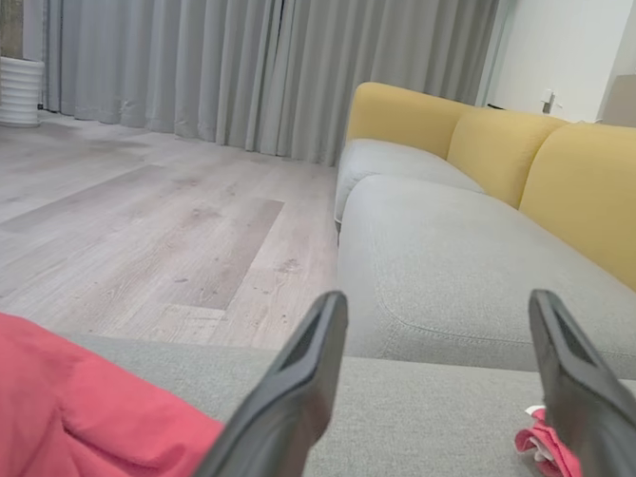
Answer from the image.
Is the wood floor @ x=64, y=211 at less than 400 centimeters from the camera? yes
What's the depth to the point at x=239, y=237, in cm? 178.4 centimeters
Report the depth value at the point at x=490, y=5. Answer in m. 3.221 meters
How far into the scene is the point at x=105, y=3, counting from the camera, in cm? 337.9 centimeters
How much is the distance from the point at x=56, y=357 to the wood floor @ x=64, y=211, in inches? 64.0 inches
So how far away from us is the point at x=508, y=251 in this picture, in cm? 83.0 centimeters
